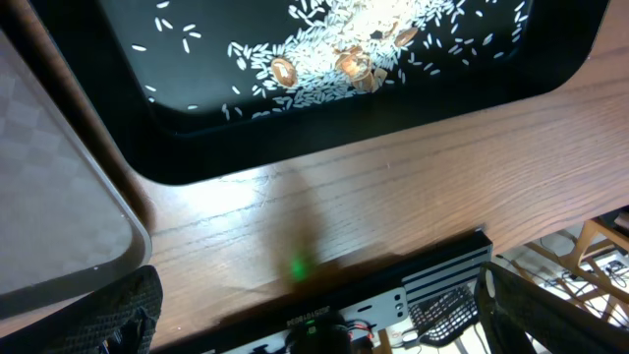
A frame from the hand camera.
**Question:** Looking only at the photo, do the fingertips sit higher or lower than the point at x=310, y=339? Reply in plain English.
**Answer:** In the photo, the fingertips appear higher than the point at x=310, y=339.

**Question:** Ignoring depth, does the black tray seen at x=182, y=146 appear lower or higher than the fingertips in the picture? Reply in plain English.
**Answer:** In the picture, the black tray seen at x=182, y=146 appears higher than the fingertips.

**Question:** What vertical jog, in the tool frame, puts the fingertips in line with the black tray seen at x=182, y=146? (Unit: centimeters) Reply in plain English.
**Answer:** Jog 0.6 centimeters up.

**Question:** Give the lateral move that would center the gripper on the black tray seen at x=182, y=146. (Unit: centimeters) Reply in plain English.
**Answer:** Just about 8.1 centimeters left.

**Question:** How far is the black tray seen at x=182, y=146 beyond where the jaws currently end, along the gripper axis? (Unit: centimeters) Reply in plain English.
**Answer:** The black tray seen at x=182, y=146: 11.5 centimeters.

